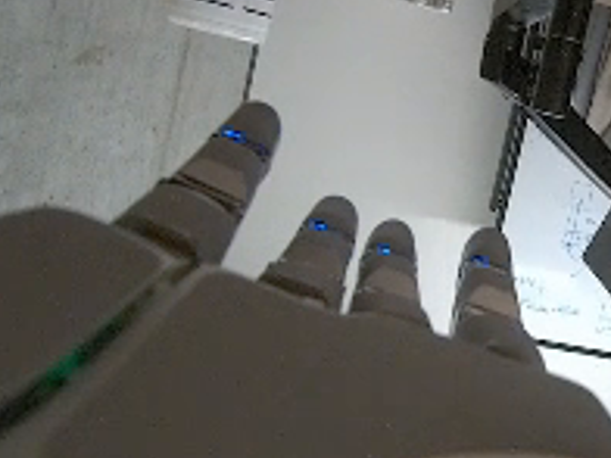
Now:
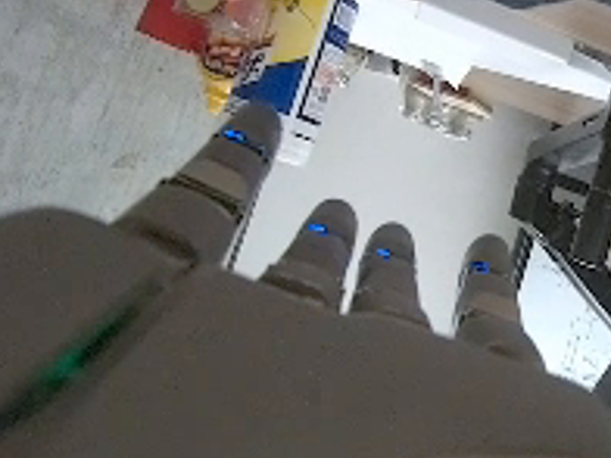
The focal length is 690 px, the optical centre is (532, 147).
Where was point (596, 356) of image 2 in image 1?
[599, 217]
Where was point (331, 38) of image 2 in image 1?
out of view
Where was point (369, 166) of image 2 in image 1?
[358, 49]
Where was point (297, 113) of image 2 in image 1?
out of view
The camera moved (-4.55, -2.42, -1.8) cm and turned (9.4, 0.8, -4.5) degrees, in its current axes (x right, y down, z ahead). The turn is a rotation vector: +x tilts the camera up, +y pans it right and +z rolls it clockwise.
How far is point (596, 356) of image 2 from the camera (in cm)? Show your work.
Match in image 1: (599, 217)
Lens distortion: small, but non-square pixels can throw off triangulation
Depth ≈ 205.1 cm
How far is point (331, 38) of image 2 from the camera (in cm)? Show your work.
Match in image 1: out of view, so can't triangulate
Depth ≈ 79.6 cm
